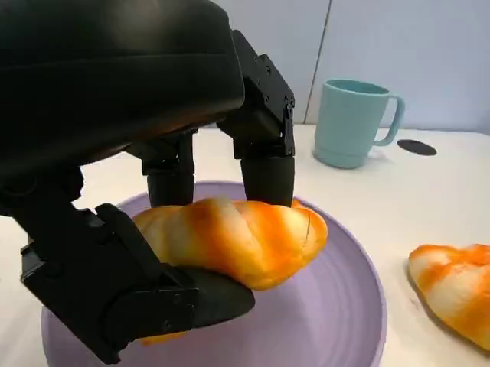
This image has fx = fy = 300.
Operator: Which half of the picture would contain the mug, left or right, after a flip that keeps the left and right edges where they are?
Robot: Right
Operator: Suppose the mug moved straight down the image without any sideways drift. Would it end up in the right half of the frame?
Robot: Yes
